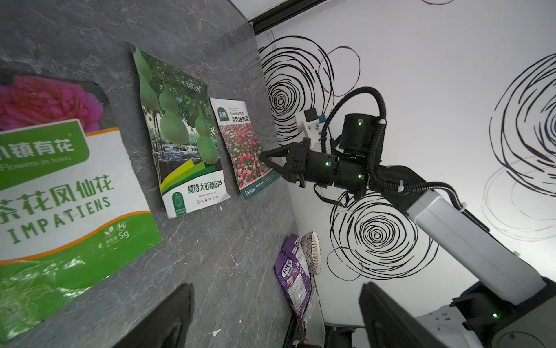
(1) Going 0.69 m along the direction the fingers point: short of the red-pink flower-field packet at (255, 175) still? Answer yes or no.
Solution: No.
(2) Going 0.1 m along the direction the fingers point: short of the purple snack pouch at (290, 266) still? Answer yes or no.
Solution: Yes.
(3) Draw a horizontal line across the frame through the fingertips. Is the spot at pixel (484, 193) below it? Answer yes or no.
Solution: No.
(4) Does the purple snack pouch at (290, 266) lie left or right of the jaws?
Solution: For the purple snack pouch at (290, 266), it's right.
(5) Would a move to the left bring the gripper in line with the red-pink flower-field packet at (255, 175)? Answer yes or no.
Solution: Yes.
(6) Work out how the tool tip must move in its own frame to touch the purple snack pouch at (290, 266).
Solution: Using the gripper's own axes, the move from the fingertips to the purple snack pouch at (290, 266) is 0.036 m right, 0.305 m down and 0.264 m forward.
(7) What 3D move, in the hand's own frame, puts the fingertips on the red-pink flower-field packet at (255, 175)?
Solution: Shift 0.040 m left, 0.089 m down and 0.289 m forward.
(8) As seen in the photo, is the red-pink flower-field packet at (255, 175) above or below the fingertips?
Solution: The red-pink flower-field packet at (255, 175) appears above the fingertips in the photo.
